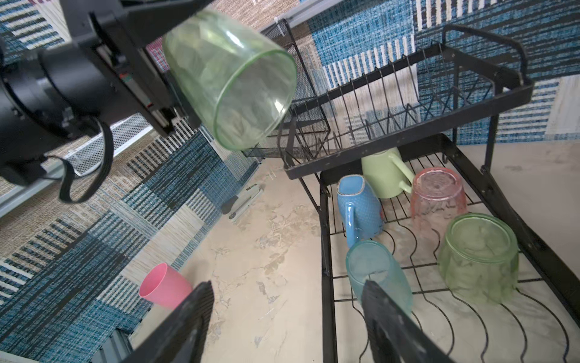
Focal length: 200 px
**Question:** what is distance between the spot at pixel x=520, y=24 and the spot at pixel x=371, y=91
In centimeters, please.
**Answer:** They're about 26.1 centimetres apart.

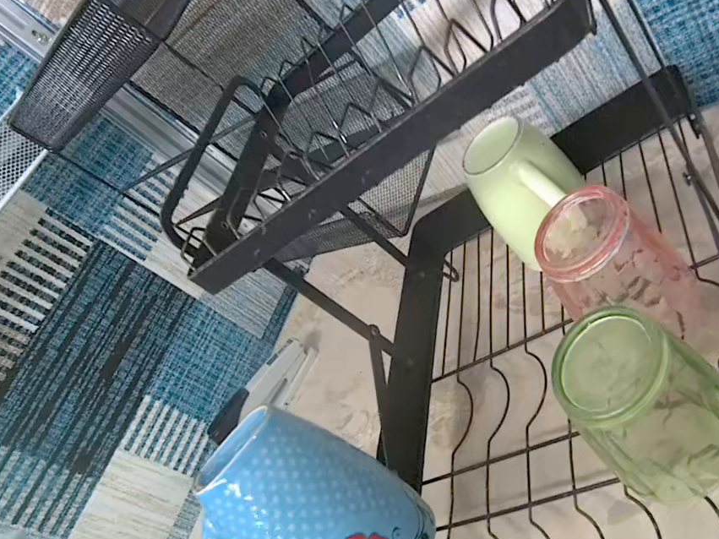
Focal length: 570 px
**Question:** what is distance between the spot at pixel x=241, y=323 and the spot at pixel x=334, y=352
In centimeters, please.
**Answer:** They're about 24.8 centimetres apart.

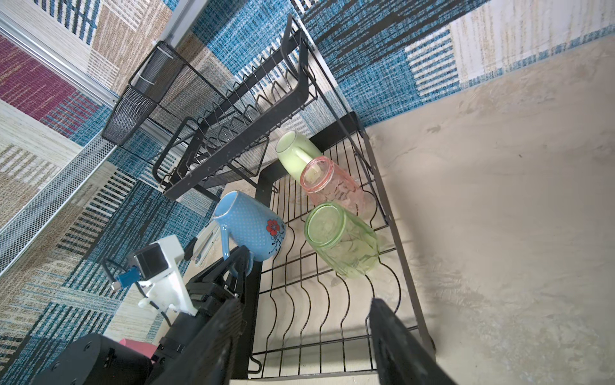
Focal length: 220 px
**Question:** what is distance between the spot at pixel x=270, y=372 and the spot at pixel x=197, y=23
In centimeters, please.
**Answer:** They're about 62.1 centimetres apart.

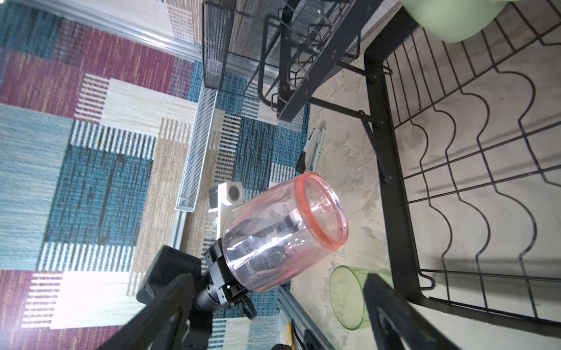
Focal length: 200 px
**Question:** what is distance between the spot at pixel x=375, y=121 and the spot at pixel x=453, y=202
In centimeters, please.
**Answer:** They're about 15.5 centimetres apart.

